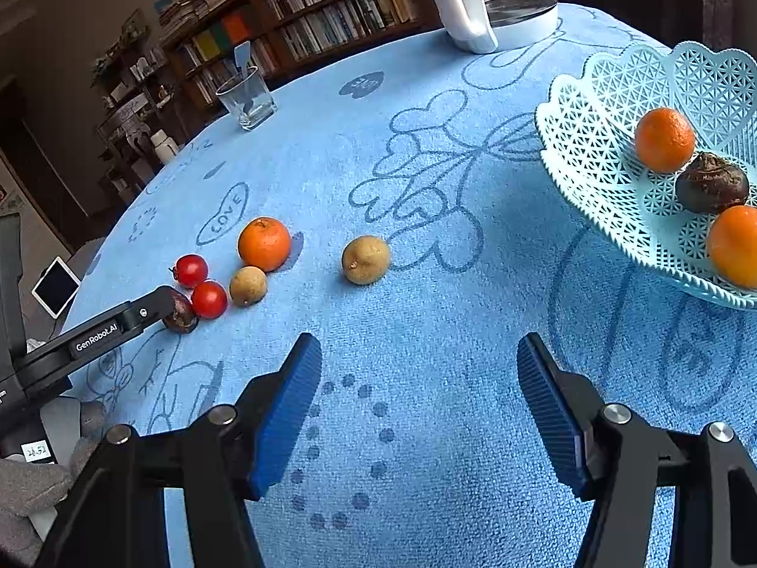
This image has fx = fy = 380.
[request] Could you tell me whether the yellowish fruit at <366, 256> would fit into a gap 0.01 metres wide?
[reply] no
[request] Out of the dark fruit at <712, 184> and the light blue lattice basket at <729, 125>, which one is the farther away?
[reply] That's the light blue lattice basket.
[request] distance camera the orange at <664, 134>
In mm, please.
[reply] I'd estimate 171 millimetres.
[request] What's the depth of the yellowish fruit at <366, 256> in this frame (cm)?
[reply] Its depth is about 20.4 centimetres.
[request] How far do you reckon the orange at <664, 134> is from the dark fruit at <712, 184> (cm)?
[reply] 4.7 centimetres
